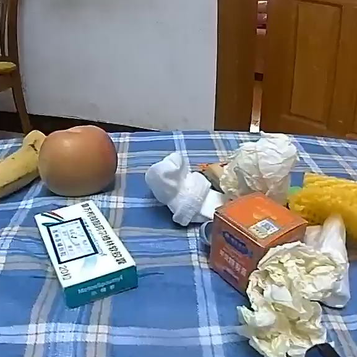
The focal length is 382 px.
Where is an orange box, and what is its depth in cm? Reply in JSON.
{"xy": [252, 238], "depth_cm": 21.4}
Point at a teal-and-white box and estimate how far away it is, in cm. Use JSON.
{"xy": [85, 253], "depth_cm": 24.9}
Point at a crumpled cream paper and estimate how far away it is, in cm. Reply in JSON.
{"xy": [286, 297], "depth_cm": 18.0}
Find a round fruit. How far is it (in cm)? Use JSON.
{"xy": [78, 161], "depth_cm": 31.4}
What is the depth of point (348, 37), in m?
1.26
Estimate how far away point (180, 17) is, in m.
1.31
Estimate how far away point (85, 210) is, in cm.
29.1
